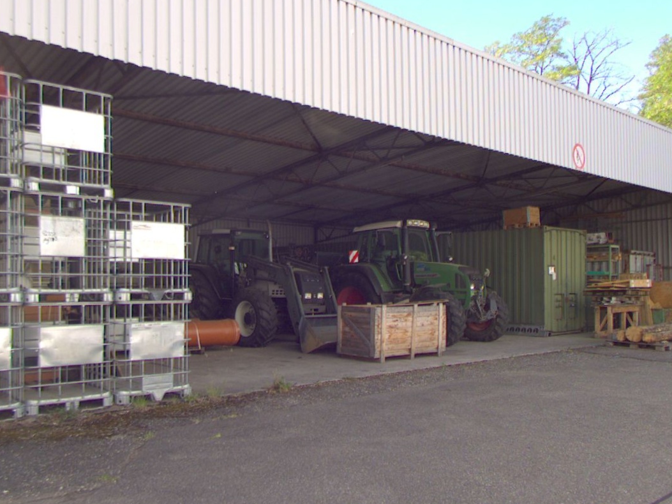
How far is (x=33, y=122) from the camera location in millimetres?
6434

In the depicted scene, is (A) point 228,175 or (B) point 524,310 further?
(A) point 228,175

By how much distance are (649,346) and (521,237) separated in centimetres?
471

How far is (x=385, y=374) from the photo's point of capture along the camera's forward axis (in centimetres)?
973

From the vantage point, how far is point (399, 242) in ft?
51.4

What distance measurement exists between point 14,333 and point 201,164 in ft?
38.7

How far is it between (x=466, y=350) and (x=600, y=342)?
3834mm

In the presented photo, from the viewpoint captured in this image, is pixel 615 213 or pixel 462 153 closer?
pixel 462 153

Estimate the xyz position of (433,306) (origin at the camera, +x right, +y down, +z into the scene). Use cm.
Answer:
(182, 100, 1224)

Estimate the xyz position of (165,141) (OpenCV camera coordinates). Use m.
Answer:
(-4.32, -2.70, 15.79)

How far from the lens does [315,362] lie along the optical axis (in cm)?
1100

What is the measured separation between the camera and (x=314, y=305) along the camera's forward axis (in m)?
13.9

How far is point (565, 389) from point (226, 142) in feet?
35.1

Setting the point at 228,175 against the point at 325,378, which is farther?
the point at 228,175

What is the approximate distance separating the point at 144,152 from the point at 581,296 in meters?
12.9

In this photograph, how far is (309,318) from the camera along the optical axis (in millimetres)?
12947

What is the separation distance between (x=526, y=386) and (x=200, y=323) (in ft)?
21.0

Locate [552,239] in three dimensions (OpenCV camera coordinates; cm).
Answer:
(582, -30, 1791)

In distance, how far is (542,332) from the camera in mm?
17480

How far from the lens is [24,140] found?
7471 millimetres

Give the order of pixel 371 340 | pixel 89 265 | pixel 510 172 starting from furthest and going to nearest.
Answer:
pixel 510 172
pixel 371 340
pixel 89 265

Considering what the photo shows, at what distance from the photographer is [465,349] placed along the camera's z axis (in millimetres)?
13489

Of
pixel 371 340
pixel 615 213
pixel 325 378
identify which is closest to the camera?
pixel 325 378
